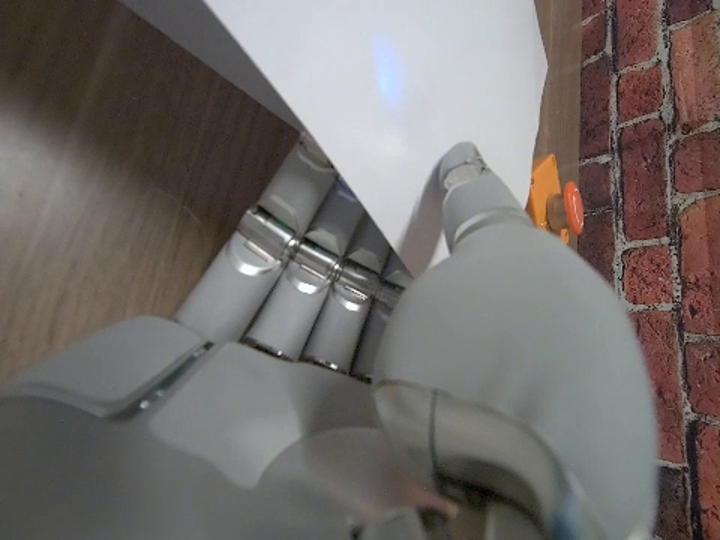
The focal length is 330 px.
Which is nearer to us in this shot, the spot at (x=195, y=248) or the spot at (x=690, y=158)?
The spot at (x=195, y=248), by the look of it.

Which is closer: the spot at (x=218, y=132), the spot at (x=92, y=158)?
The spot at (x=92, y=158) is in front.

Say how far the spot at (x=713, y=473) is from the spot at (x=663, y=207). (Unit: inches)
~13.1 inches

Depth to the spot at (x=713, y=473), please. (Unit: inches)
It's 15.5 inches away.

How far away from the viewer does the spot at (x=21, y=285) sit? (Unit: inches)
The camera is 4.2 inches from the spot at (x=21, y=285).

